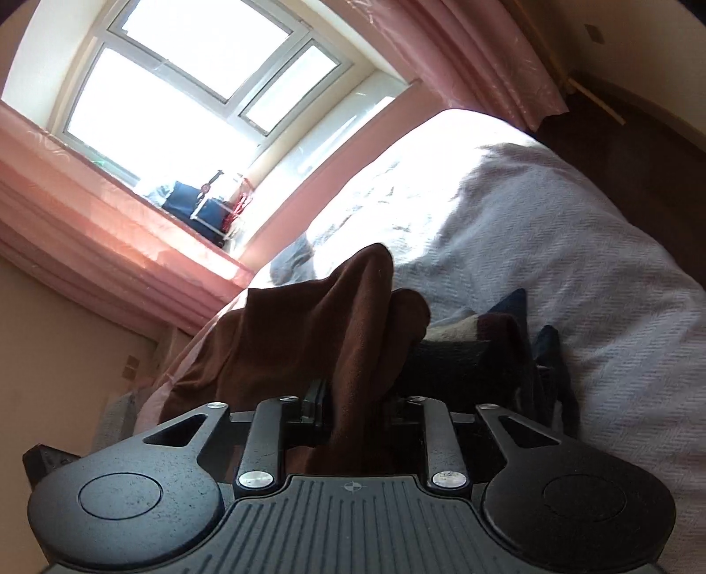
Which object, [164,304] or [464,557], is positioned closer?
[464,557]

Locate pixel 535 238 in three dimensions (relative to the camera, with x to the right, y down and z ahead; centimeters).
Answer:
(20.5, -7.6, 32.0)

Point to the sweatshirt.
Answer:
[309, 327]

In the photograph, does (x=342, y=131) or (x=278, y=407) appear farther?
(x=342, y=131)

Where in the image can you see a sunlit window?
(177,88)

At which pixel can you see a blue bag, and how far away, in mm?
(180, 199), 1741 mm

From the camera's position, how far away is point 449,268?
41.1 cm

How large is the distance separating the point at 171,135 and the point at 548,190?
7.128 ft

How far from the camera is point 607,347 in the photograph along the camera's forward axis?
0.739 ft

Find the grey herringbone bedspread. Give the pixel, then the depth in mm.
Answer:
[552,212], 315 mm

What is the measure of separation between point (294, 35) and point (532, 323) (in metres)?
2.018

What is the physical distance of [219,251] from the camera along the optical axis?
1.502 metres

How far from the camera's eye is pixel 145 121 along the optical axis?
1552 mm

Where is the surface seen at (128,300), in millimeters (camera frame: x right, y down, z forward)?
(-1281, -36, 1561)

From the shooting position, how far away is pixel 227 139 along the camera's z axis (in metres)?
1.799

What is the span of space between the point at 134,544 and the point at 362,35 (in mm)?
1371

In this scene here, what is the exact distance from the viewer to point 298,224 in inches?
55.71

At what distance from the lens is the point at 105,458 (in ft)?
0.170

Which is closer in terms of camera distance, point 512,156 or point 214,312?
point 512,156

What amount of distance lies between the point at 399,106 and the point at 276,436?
1280 mm

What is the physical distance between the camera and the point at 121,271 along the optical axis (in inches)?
56.86
